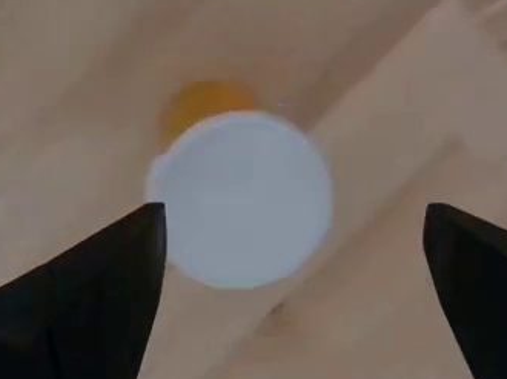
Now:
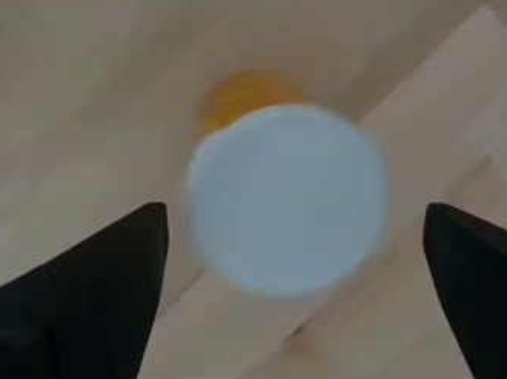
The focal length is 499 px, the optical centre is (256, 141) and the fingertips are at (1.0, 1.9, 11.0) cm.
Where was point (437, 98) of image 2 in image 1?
[407, 83]
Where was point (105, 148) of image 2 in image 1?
[84, 136]
